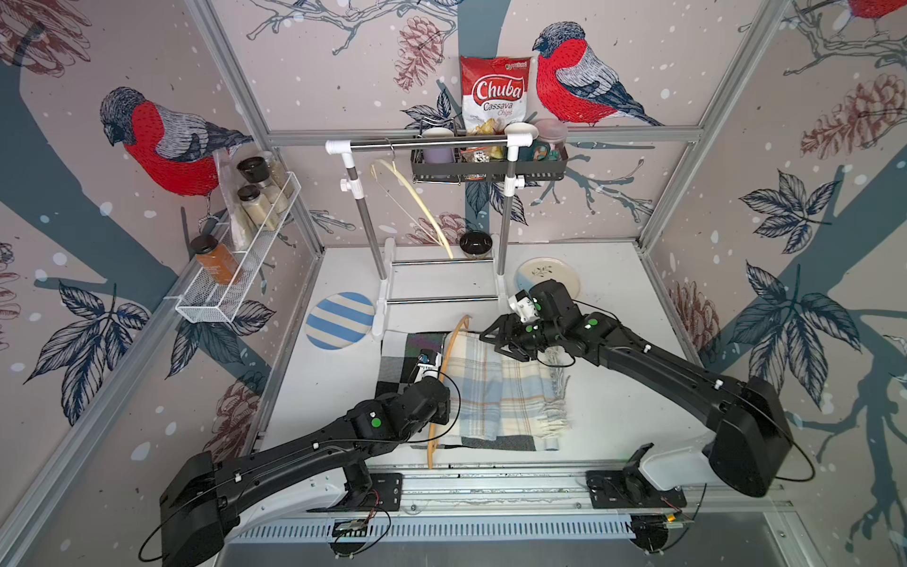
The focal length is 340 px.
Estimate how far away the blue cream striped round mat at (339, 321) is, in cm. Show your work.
Endpoints: (303, 321), (375, 321)
True span ≈ 21.4 cm
Span in the image = 375 − 303 = 72 px
Distance from the camera = focal length × true span / span in the image = 340 × 21.4 / 72 = 101.1 cm
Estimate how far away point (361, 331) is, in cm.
101.1
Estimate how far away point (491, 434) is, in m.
0.774
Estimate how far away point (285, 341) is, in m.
1.049
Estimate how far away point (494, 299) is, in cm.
99.4
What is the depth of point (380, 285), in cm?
107.9
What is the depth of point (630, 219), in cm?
124.3
